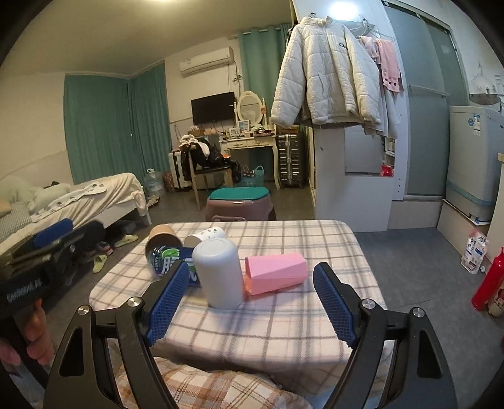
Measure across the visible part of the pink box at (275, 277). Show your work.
Physical size ≈ 6.0 cm
Opposite edges: (273, 254), (277, 291)
Apparent size = √((277 − 273)² + (291 − 254)²) = 37 px
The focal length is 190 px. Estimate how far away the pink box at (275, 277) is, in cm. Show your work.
Distance = focal length × physical size / apparent size = 190 × 6.0 / 37 = 30.8 cm
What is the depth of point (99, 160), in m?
2.46
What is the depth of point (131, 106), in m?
2.94
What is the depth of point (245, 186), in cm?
205.9
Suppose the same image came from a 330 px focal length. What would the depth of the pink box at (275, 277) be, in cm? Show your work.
Distance = focal length × physical size / apparent size = 330 × 6.0 / 37 = 53.5 cm
